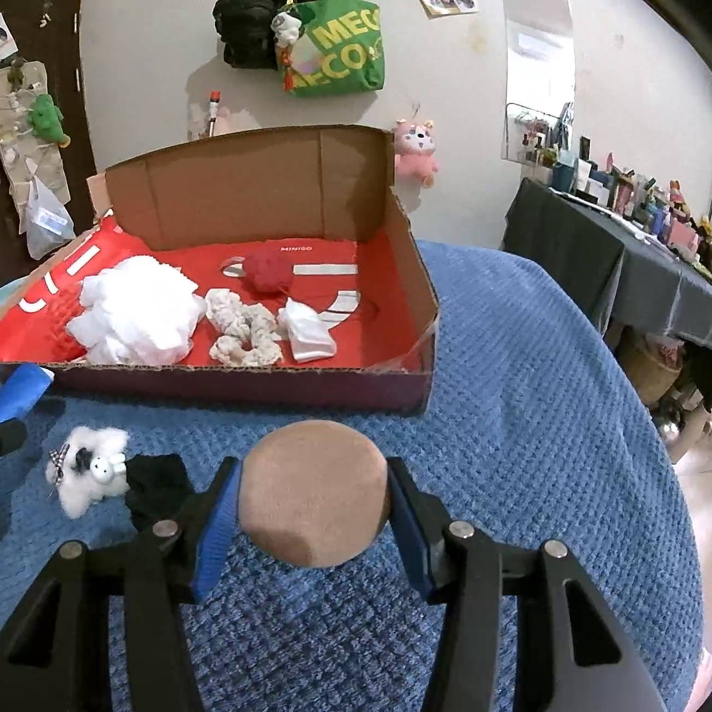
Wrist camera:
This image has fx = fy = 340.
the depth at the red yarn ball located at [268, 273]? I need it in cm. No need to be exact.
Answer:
roughly 27 cm
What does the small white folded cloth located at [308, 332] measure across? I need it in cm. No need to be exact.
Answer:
roughly 3 cm
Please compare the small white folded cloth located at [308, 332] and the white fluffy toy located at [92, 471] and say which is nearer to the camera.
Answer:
the white fluffy toy
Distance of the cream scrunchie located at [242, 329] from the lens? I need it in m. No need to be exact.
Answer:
roughly 0.21 m
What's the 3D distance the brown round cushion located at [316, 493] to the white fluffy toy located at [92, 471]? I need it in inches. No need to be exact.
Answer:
roughly 5 in
